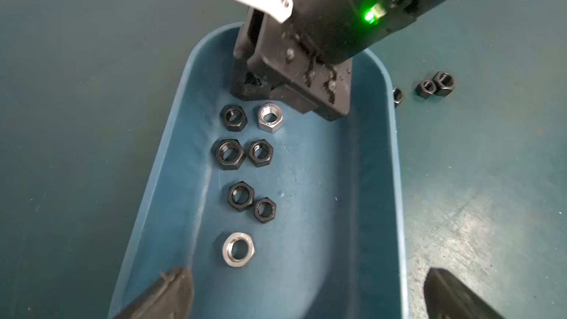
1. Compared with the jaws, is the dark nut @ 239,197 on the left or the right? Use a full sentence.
To line up with the dark nut @ 239,197, the gripper must shift left.
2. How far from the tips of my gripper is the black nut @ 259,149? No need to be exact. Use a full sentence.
The gap from the gripper tips to the black nut @ 259,149 is around 6 inches.
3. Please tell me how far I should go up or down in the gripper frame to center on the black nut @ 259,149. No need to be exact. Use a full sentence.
The up/down offset of the black nut @ 259,149 from the tool axis, in the gripper's frame, is 1 inch down.
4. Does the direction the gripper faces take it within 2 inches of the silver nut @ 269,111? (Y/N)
Y
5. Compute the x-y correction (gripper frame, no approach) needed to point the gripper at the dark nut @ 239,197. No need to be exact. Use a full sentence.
The sideways and vertical offset from the gripper's axis to the dark nut @ 239,197 is 2 inches left and 2 inches down.
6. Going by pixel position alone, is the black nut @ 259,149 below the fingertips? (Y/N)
N.
